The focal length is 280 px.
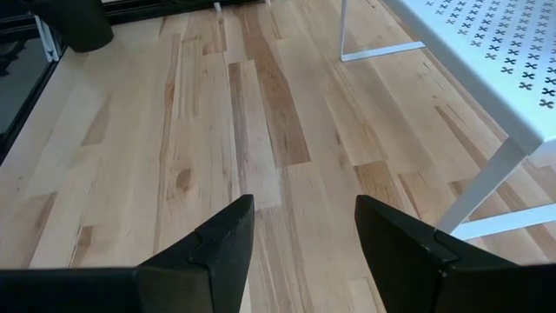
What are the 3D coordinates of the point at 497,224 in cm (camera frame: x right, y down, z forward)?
(20.9, 6.3, 27.2)

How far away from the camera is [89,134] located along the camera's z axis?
40.1cm

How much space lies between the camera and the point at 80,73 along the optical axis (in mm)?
500

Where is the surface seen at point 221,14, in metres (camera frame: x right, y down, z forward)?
(-0.131, -0.305, 0.587)

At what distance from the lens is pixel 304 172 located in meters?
0.330

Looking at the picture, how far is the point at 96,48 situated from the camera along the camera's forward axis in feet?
1.790

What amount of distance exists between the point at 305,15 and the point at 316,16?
0.077ft

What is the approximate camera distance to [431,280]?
2.45 inches

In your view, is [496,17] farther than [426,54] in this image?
No

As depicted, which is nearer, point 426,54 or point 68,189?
point 68,189

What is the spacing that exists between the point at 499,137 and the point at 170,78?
0.481 metres

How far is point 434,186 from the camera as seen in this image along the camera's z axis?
305 mm

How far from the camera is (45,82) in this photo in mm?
491

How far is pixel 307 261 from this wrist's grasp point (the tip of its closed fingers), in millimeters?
177

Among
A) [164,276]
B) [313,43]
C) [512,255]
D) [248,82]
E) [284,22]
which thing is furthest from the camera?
[284,22]

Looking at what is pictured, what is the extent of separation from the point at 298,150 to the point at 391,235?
27.4 cm

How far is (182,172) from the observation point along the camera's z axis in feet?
1.133

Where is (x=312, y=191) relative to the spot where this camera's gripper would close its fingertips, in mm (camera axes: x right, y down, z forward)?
(21, 17, 205)

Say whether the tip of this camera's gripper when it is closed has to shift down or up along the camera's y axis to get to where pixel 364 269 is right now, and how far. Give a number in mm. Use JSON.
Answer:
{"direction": "down", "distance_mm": 83}

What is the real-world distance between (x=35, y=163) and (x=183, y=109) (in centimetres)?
20.7

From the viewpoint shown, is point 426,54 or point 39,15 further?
point 39,15

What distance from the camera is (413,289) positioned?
0.069 meters

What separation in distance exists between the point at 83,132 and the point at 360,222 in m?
0.443

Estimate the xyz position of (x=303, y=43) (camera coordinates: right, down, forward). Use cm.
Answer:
(3.5, -20.6, 49.6)

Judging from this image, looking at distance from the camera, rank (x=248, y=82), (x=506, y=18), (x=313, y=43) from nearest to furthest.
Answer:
(x=506, y=18) < (x=248, y=82) < (x=313, y=43)

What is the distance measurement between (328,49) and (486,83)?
342 mm

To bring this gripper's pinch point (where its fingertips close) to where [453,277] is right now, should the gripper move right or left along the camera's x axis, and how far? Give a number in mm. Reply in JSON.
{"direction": "right", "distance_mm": 23}
